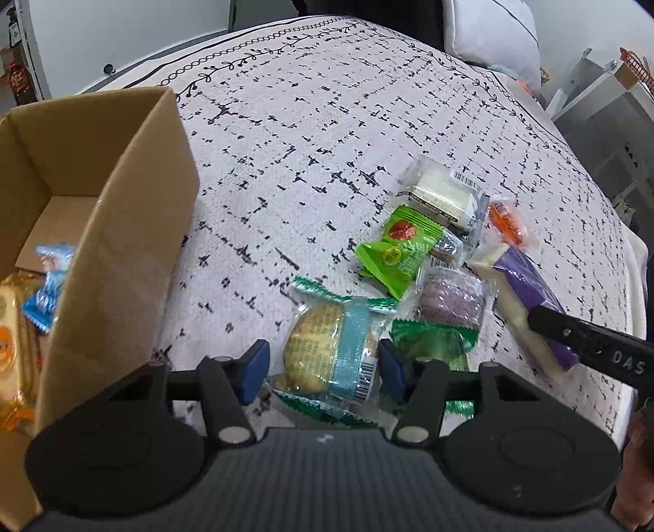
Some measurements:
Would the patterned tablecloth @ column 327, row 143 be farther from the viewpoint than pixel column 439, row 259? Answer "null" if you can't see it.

Yes

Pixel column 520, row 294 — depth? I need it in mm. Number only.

183

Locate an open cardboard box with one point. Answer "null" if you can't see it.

column 122, row 228

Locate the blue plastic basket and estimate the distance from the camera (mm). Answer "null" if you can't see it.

null

